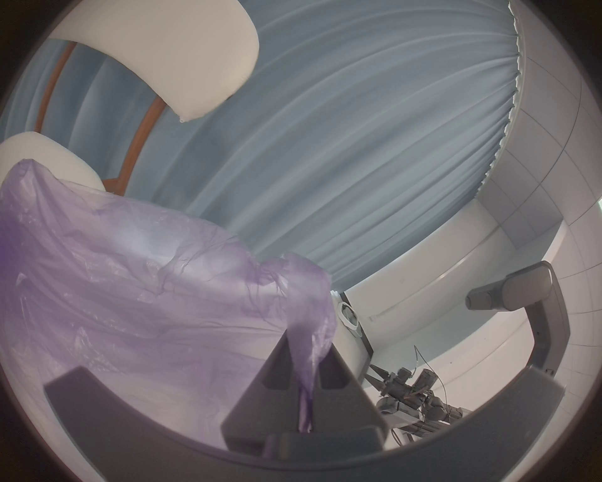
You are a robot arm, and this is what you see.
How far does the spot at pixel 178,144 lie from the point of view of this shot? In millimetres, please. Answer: About 344mm.
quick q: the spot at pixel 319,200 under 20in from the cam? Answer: Nope.
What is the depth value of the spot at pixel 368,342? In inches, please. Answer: About 81.1in.
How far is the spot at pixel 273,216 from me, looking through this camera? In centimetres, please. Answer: About 70.9cm.
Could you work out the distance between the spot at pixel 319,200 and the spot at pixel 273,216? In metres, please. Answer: About 0.215m.
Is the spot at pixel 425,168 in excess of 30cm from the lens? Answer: Yep.
